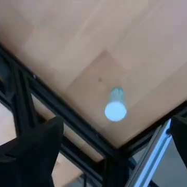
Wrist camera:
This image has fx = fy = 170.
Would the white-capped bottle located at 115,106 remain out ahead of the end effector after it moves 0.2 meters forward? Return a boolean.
False

